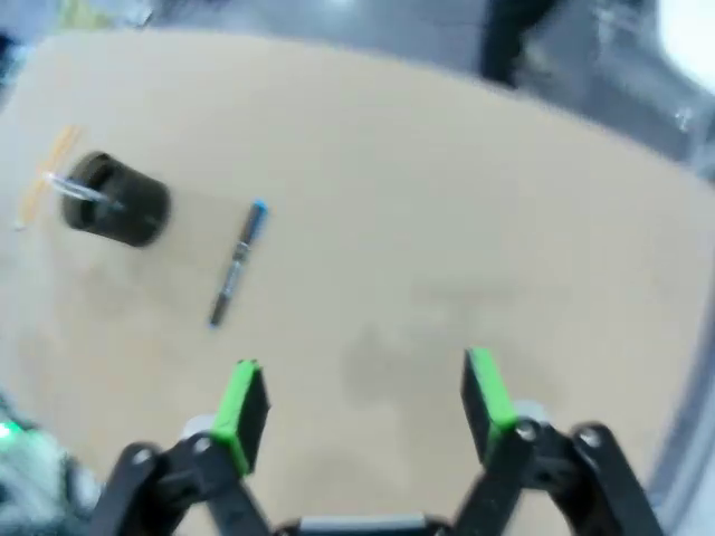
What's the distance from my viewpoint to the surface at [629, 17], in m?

1.171 m

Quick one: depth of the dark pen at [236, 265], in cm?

38.3 cm

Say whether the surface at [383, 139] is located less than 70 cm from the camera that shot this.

yep

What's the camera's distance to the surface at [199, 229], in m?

0.402 m

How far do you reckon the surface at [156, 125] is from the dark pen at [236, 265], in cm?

22.0 cm

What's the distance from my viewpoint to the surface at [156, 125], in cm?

42.9 cm

